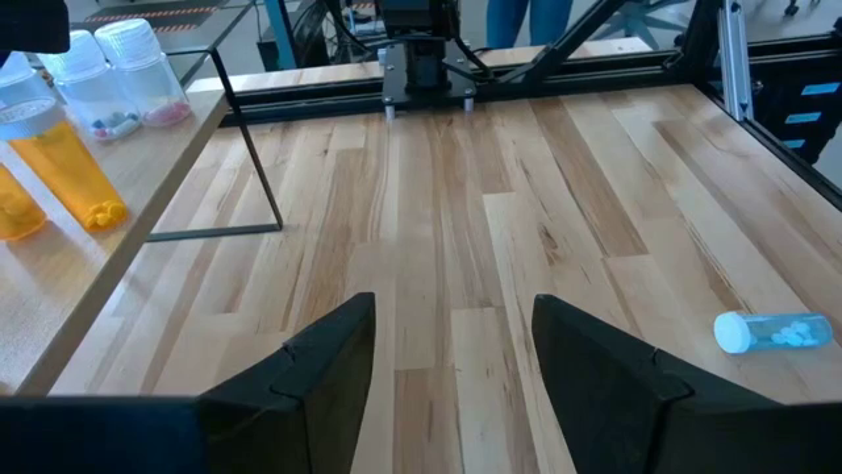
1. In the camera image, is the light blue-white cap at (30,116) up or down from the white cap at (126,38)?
down
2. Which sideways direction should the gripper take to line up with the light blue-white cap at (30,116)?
left
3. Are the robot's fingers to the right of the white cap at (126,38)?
Yes.
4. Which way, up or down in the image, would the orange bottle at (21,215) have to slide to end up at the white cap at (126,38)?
up
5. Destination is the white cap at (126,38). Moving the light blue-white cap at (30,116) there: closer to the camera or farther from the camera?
farther
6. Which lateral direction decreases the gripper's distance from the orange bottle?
left
